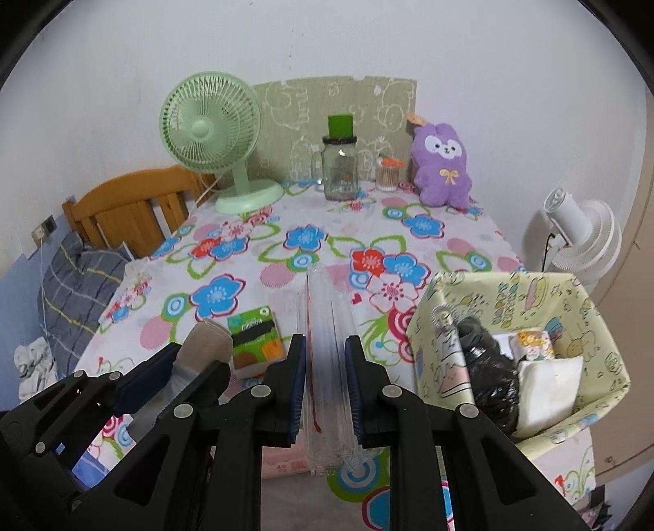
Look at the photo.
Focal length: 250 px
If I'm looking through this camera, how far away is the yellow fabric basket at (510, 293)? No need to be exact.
192 millimeters, roughly.

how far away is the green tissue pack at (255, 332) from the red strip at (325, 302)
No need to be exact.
I'd say 153 millimeters.

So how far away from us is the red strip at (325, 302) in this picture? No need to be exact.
That's 125 millimeters.

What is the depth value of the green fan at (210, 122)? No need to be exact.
Maybe 347 millimeters.

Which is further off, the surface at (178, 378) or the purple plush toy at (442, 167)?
The purple plush toy at (442, 167) is the farther one.

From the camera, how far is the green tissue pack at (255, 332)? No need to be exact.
The camera is 252 millimeters from the green tissue pack at (255, 332).

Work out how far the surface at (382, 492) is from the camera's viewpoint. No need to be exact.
About 146 millimeters.

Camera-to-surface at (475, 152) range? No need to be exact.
About 516 millimeters from the camera.

